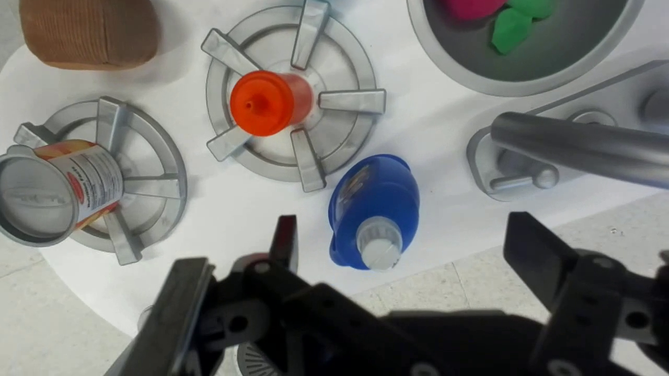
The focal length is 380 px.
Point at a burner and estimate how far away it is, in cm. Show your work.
Pixel: (339, 101)
Opposite edges: (207, 101), (385, 91)
Apparent size = sqrt((385 - 207)^2 + (101 - 91)^2) = 178 px
Real size ≈ 13.5 cm
Depth = focal length * real size / apparent size = 380 * 13.5 / 178 = 28.8 cm
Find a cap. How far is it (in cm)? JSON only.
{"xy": [379, 243], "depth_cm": 18.8}
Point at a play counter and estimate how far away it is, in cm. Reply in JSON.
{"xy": [235, 209], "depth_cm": 32.2}
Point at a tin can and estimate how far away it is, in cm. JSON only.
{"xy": [62, 193], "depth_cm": 25.0}
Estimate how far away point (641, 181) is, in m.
0.14
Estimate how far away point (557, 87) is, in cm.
28.5
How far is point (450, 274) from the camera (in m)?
0.76
